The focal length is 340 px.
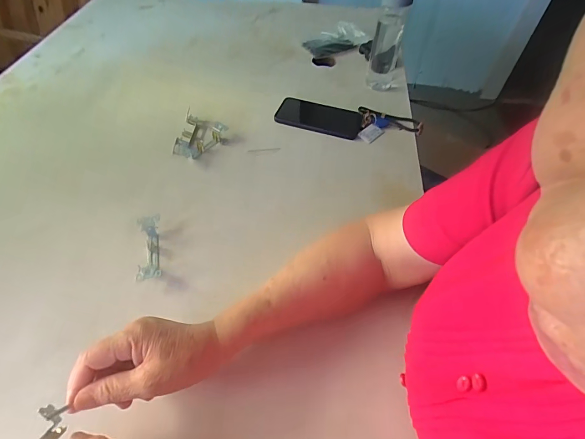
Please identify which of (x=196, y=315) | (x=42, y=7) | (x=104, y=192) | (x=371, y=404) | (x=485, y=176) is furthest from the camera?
(x=42, y=7)

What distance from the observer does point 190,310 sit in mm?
447

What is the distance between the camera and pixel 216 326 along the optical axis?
0.347 metres

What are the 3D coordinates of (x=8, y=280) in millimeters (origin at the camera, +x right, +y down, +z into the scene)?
(-397, 85, 477)

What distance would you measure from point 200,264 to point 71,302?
0.554ft

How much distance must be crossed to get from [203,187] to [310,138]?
0.750ft

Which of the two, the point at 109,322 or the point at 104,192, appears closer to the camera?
the point at 109,322

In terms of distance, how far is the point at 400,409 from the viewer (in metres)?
0.384

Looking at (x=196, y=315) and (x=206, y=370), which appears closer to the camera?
(x=206, y=370)

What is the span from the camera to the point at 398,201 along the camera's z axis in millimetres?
585

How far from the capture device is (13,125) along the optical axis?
2.241 feet

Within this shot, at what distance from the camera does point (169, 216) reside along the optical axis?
52.6 centimetres

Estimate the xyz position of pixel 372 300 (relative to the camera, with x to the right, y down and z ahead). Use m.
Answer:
(0.101, 0.103, 0.435)

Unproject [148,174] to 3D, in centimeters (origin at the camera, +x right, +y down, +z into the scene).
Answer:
(-23.9, -7.5, 56.7)

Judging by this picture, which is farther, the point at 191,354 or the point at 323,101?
the point at 323,101

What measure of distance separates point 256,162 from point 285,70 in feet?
1.123

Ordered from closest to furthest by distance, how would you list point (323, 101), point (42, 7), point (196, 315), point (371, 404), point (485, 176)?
1. point (485, 176)
2. point (371, 404)
3. point (196, 315)
4. point (323, 101)
5. point (42, 7)

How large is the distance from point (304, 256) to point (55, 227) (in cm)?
41.4

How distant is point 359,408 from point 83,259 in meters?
0.420

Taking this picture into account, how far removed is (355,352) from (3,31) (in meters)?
2.453

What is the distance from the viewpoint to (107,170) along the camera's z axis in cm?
58.7

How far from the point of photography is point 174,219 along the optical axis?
0.527 m

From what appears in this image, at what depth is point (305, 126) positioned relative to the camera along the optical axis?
2.209 feet
